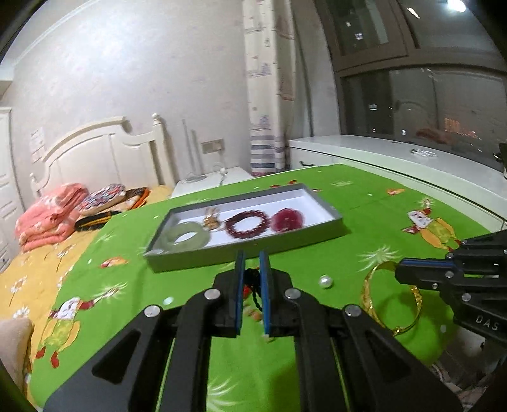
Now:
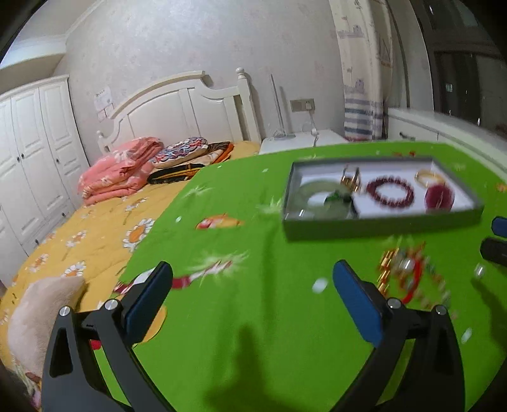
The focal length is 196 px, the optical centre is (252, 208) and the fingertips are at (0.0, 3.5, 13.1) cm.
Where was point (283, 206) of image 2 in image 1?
[149, 247]
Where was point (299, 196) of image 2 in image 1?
[166, 238]
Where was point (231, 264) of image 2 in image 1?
[117, 290]
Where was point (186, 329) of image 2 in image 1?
[90, 333]
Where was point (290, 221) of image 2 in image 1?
[148, 257]
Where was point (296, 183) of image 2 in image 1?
[172, 226]
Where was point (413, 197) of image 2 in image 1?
[265, 225]
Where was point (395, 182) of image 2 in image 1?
[254, 214]
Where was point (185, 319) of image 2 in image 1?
[90, 327]
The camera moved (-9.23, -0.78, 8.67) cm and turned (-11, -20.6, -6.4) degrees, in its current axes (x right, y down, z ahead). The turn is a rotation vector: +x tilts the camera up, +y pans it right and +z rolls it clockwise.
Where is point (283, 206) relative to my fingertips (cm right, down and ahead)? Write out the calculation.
Same point in image 1: (149, 247)
Lens distortion: too large to triangulate
Depth ≈ 22.1 cm
Right of the camera = (x - centre x) × depth / focal length = (283 - 252) × 22.1 / 196 = 3.5 cm
Down from the camera = (y - centre y) × depth / focal length = (206 - 208) × 22.1 / 196 = -0.2 cm
Offset = (right, down, depth) - fingertips = (3.5, -0.2, 22.1) - (0.0, 3.5, 13.1) = (3.5, -3.7, 9.0) cm
Is that point where the fingertips would close? no
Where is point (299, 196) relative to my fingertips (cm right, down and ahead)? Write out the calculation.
Same point in image 1: (166, 238)
Lens distortion: too large to triangulate
Depth ≈ 25.2 cm
Right of the camera = (x - centre x) × depth / focal length = (299 - 252) × 25.2 / 196 = 6.0 cm
Down from the camera = (y - centre y) × depth / focal length = (196 - 208) × 25.2 / 196 = -1.5 cm
Offset = (right, down, depth) - fingertips = (6.0, -1.5, 25.2) - (0.0, 3.5, 13.1) = (6.0, -5.0, 12.1) cm
Is that point where the fingertips would close? no
